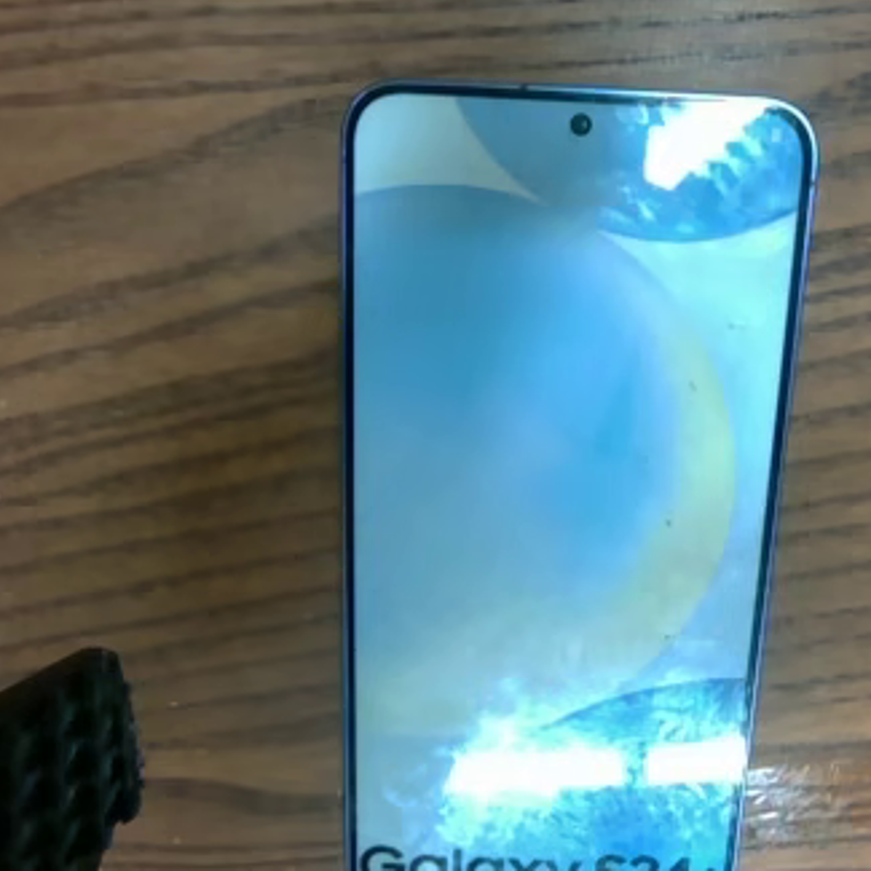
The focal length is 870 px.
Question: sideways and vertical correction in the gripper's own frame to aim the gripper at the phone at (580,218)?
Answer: right 0.2 in, then up 1.4 in

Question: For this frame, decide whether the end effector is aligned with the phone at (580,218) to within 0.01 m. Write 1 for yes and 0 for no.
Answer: 0

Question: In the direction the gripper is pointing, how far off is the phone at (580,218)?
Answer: 2.6 in

